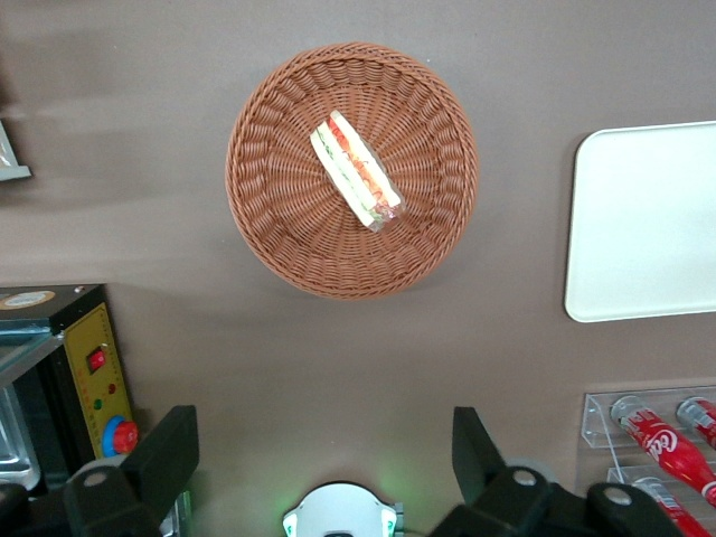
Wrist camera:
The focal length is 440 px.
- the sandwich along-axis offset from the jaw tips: 12.6 inches
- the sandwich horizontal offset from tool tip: Right 0.4 inches
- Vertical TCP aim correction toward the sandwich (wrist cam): Up
